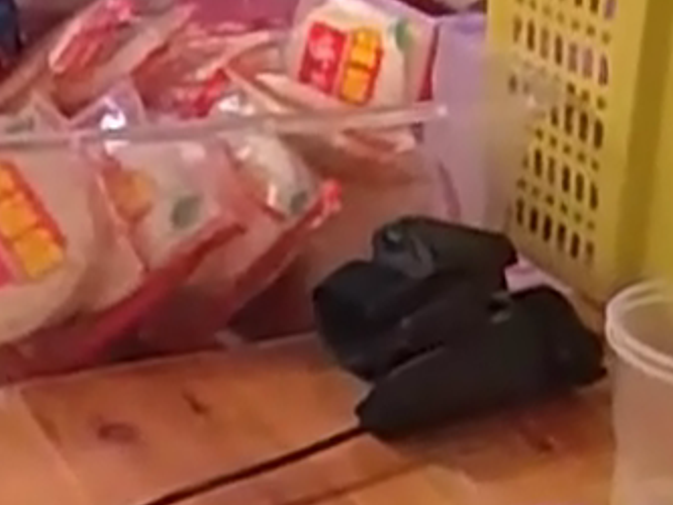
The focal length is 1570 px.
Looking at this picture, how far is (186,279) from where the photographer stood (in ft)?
2.143

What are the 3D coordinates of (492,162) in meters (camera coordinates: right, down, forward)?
(0.074, -0.043, 0.742)

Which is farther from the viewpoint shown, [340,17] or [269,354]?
[340,17]

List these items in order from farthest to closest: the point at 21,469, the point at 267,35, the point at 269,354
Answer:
the point at 267,35, the point at 269,354, the point at 21,469

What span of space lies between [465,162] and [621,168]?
8.1 centimetres

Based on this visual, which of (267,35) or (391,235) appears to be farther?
(267,35)

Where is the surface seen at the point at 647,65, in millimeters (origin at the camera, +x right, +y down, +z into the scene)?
(133, -80, 664)

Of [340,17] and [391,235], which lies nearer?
[391,235]

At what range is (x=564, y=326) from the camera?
2.111 ft

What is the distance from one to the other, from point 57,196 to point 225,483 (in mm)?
154

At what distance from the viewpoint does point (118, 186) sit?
0.644 metres

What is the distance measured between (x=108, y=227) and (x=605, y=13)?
235 mm

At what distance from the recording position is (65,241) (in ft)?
2.042

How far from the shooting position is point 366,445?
560 millimetres

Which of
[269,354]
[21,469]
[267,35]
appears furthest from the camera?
[267,35]

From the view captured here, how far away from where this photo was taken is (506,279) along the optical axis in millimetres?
642

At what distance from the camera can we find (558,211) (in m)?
0.725

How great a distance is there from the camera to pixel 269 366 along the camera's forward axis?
2.086 ft

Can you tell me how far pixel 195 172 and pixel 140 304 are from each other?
63mm

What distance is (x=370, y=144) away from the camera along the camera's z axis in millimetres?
685

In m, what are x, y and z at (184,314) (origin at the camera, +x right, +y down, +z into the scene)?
(-0.063, 0.026, 0.661)

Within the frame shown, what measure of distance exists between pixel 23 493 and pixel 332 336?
0.146 meters

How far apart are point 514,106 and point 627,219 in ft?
0.242
